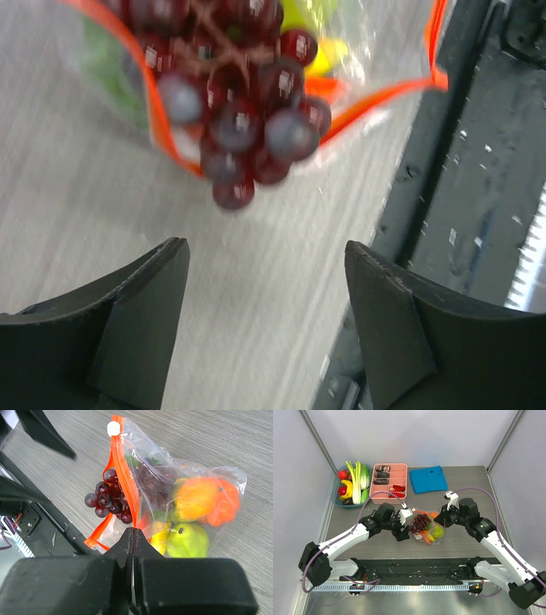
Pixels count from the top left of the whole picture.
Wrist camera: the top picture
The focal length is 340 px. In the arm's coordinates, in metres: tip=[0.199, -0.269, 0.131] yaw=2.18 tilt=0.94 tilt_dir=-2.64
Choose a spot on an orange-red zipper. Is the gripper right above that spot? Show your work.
Orange-red zipper: at (158, 119)
Where the gripper would land: (245, 238)
Gap right in the picture ≈ -0.043 m
Gap up in the picture ≈ 0.048 m
Picture right, in the arm's axes = (cos(yaw), sin(yaw)) = (cos(2.18), sin(2.18)) = (-0.572, 0.820)
Picture up, in the arm's axes = (-sin(yaw), cos(yaw)) = (-0.820, -0.572)
Move = gap right × picture right + gap up × picture up = -0.043 × (-0.572, 0.820) + 0.048 × (-0.820, -0.572) = (-0.015, -0.063) m
New position = tip + move = (0.199, -0.269) + (-0.015, -0.063) = (0.184, -0.332) m
Distance to move = √((-0.015)² + (-0.063)²) = 0.065 m
Lined up (within 0.02 m)? 0.065 ≥ 0.02, so no
